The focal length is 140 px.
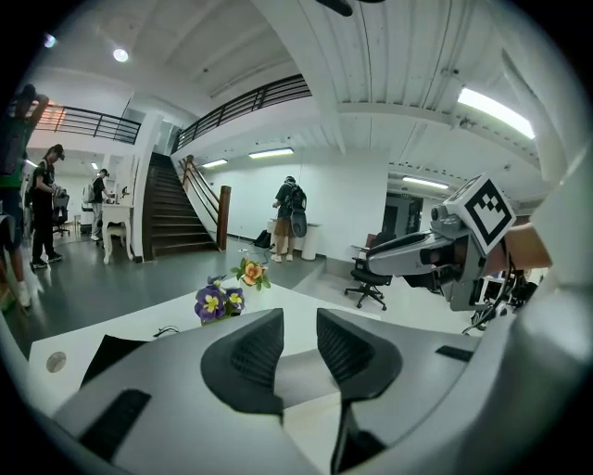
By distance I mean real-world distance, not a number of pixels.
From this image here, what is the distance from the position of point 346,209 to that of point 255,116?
256.9cm

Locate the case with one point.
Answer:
(301,371)

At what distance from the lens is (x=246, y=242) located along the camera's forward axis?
3.509m

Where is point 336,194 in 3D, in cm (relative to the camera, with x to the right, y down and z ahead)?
(79.2, -96.4, 280.4)

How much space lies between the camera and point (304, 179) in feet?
9.931

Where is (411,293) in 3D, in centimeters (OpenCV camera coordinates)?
(217.5, 102.9, 217.8)

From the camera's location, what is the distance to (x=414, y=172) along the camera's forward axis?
2701 mm

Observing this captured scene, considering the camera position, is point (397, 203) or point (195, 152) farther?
point (397, 203)

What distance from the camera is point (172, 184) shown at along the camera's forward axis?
9.318 ft

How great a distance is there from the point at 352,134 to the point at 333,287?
2.823m

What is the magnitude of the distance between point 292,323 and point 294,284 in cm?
135.8

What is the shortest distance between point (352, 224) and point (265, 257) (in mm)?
1840

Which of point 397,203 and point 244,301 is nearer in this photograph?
point 244,301

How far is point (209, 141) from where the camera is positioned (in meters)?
2.636

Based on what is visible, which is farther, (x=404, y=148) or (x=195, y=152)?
(x=195, y=152)

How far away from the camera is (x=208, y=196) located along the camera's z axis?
2891mm

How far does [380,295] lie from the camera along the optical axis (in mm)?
2030

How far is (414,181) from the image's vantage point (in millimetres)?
2577
